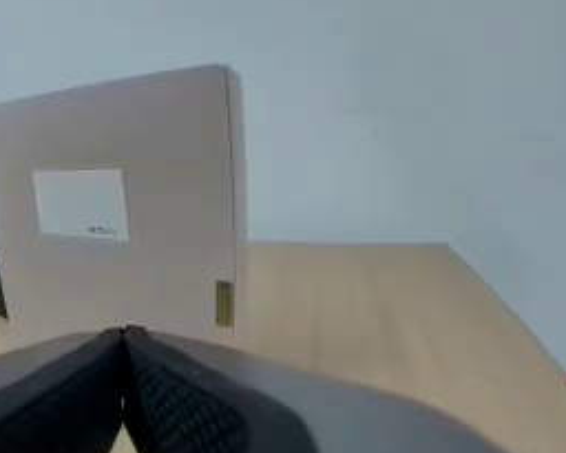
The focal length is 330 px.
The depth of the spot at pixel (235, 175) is 21.3 centimetres.
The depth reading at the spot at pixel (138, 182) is 21.1 centimetres.
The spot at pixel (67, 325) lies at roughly 25.9 centimetres from the camera.
